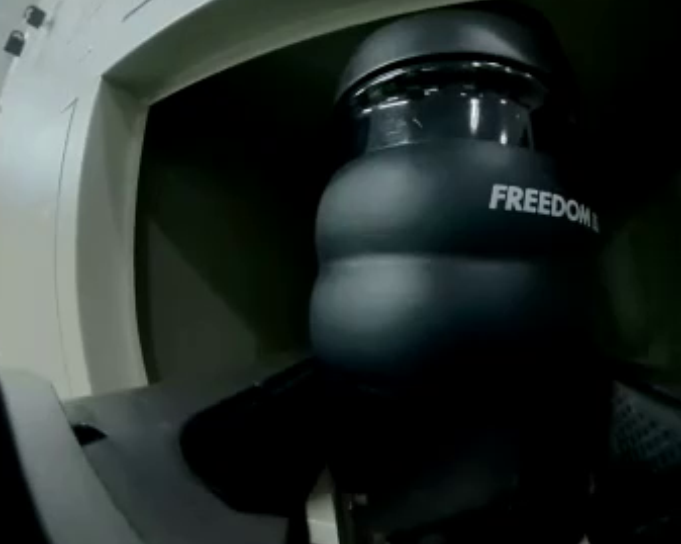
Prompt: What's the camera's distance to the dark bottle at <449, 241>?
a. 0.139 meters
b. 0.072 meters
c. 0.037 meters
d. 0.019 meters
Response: b. 0.072 meters

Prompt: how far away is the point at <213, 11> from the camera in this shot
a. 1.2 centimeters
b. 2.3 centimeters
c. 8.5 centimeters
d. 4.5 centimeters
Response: c. 8.5 centimeters

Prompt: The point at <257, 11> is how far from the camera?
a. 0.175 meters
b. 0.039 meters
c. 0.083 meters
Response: c. 0.083 meters

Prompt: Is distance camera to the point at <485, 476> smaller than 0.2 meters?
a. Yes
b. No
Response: a. Yes

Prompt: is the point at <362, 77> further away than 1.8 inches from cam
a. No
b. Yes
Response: b. Yes

